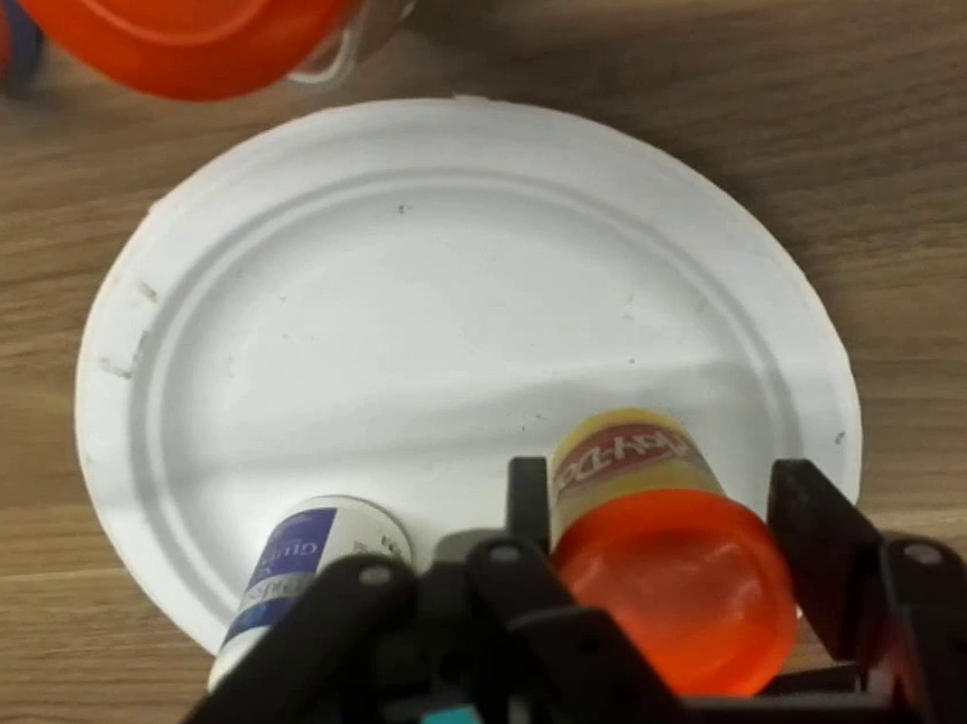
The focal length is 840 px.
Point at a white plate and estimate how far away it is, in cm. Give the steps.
Location: (442, 272)
Edge pixels: (76, 427), (788, 256)
Apparent span = √((788 - 76)² + (427 - 256)²) = 732 px
Physical span ≈ 19.2 cm
Depth = focal length × physical span / apparent span = 840 × 19.2 / 732 = 22.0 cm
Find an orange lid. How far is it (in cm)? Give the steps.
Location: (667, 557)
Edge pixels: (610, 502), (780, 666)
Apparent span = √((780 - 610)² + (666 - 502)²) = 236 px
Physical span ≈ 4.6 cm
Depth = focal length × physical span / apparent span = 840 × 4.6 / 236 = 16.4 cm
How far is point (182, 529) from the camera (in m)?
0.26
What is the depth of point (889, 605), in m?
0.11
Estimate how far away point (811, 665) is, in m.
0.29
